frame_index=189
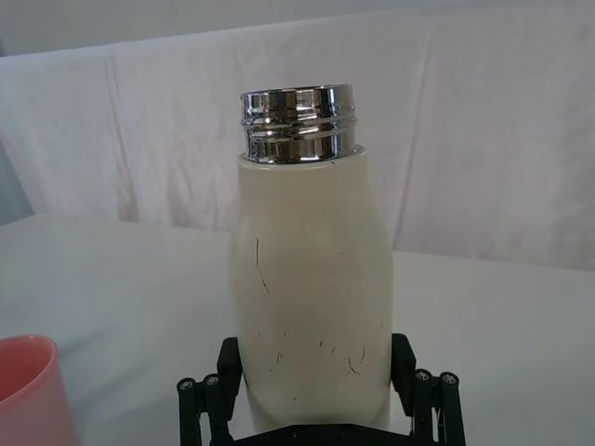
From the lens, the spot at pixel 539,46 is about 41.7 cm away.
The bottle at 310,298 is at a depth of 12.8 cm.
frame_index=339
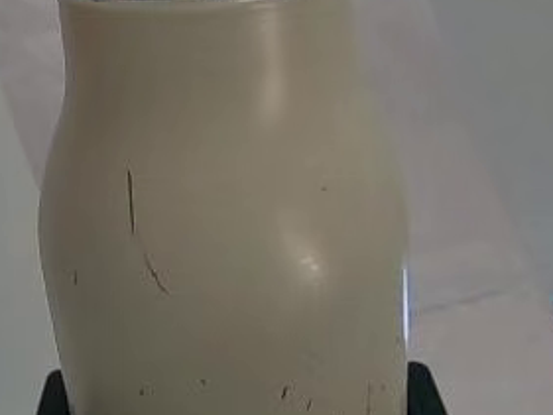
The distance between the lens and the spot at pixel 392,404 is 15.3 cm.
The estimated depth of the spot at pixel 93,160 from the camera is 12.7 cm.
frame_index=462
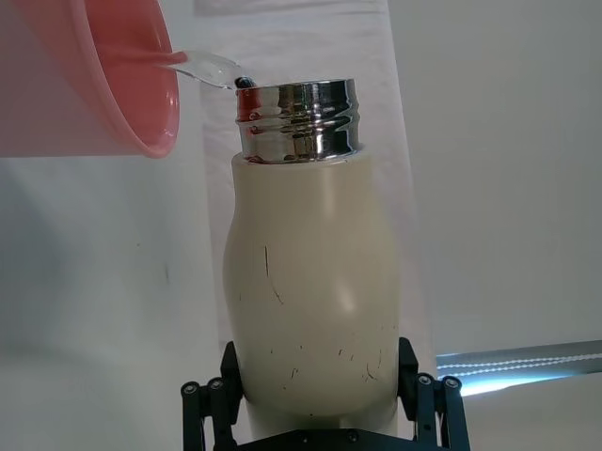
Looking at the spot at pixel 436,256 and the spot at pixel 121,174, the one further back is the spot at pixel 436,256.
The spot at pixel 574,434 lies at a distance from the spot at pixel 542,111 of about 67.7 cm.
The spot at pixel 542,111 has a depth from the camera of 74.2 cm.
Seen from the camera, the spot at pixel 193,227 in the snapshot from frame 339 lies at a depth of 12.3 cm.
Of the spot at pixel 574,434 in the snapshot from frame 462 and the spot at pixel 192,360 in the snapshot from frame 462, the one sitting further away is the spot at pixel 574,434 in the snapshot from frame 462.
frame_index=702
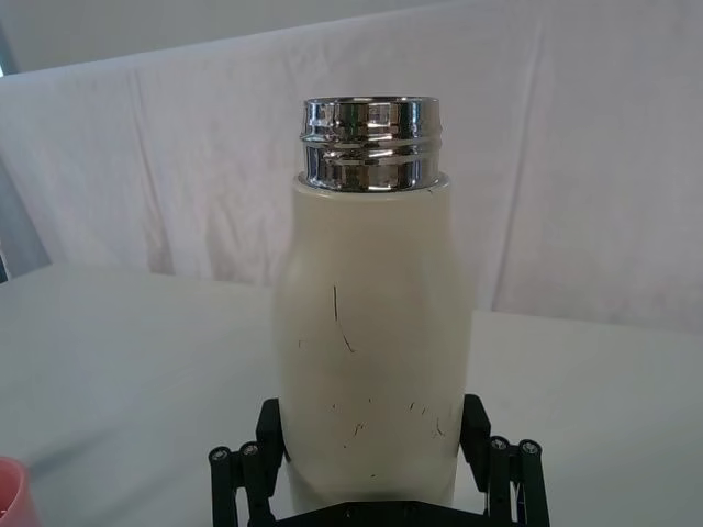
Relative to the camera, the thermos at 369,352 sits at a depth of 12.4 cm.
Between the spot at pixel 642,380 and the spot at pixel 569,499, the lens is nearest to the spot at pixel 569,499.
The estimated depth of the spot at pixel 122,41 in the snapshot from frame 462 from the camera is 14.0 cm.
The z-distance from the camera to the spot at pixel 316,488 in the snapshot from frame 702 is 14.5 cm.
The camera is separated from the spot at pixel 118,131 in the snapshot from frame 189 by 68.7 cm.
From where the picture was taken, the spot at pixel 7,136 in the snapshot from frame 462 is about 10.7 cm away.
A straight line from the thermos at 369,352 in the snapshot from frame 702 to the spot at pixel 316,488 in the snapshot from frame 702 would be 5.7 cm long.
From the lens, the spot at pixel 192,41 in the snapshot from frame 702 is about 83.5 cm away.
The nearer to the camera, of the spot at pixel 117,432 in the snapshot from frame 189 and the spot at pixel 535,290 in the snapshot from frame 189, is the spot at pixel 117,432 in the snapshot from frame 189.
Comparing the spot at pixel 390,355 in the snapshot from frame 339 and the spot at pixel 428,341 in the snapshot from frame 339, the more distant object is the spot at pixel 428,341 in the snapshot from frame 339.
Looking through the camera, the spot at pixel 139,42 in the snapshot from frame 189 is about 62.4 cm away.
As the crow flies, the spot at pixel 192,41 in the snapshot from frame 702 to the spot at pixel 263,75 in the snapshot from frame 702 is 41.9 cm.
